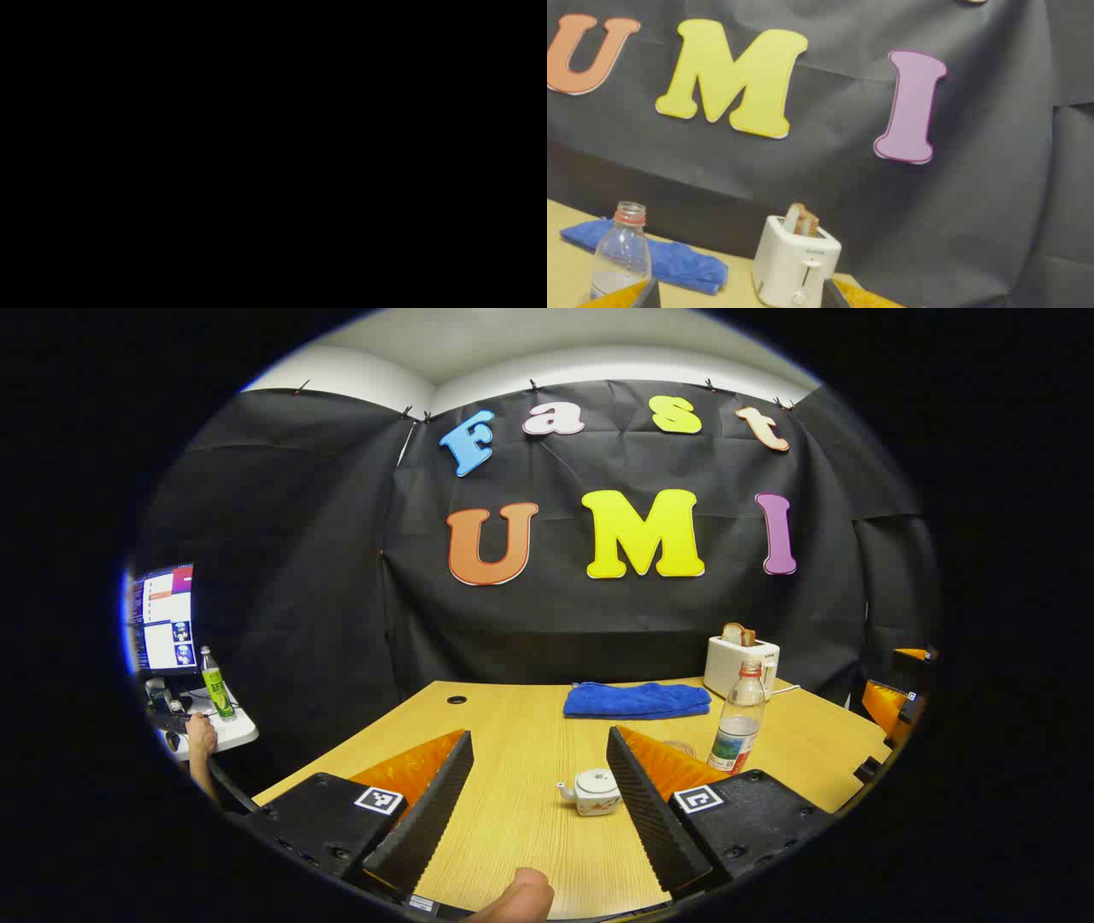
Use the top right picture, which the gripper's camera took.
If I'm looking through this camera, how far away is the toaster @ (794, 260) in millimeters? Digits only.

537

If I'm looking through this camera, how far away is point (965, 5) in millimeters? Digits only.

752

If I'm looking through this camera, how far away is point (1007, 43) in millimeters? Digits only.

719

If I'm looking through this camera, how far away is point (1000, 289) in millimeters? Digits only.

641

